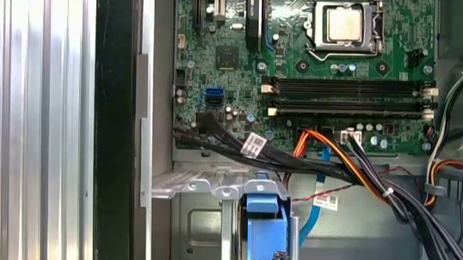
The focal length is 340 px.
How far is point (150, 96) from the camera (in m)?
0.170
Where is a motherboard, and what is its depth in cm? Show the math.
Position in the image: (305, 27)
Opposite edges: (176, 43), (435, 43)
Apparent size = 435 - 176 = 259 px
Physical size: about 24.2 cm
Distance = focal length * physical size / apparent size = 340 * 24.2 / 259 = 31.8 cm
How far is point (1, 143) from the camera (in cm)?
34.1
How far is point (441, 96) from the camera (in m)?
0.326
